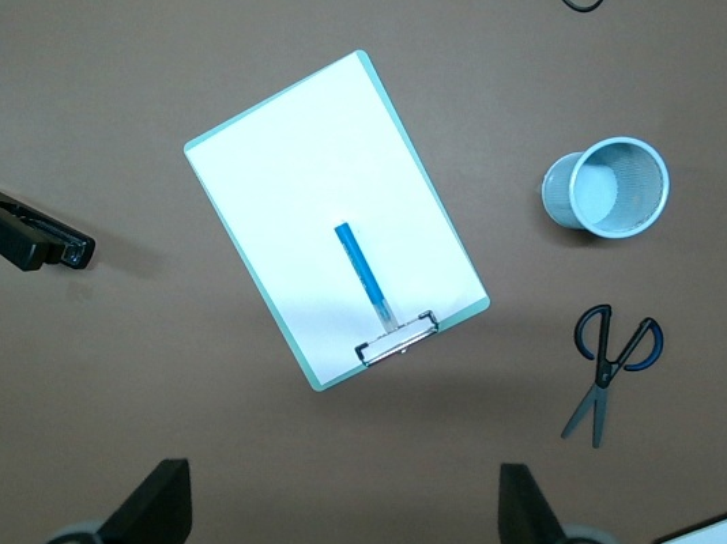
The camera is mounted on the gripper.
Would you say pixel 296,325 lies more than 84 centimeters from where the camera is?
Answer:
No.
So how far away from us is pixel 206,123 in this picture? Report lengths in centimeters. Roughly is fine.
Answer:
58 centimeters.
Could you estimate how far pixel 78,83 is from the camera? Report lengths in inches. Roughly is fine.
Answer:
23 inches.
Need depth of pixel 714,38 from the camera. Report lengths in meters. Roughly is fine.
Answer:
0.54 meters.
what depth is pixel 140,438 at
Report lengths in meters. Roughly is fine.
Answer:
0.62 meters.
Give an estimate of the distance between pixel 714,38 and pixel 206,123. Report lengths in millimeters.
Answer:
544 millimeters.
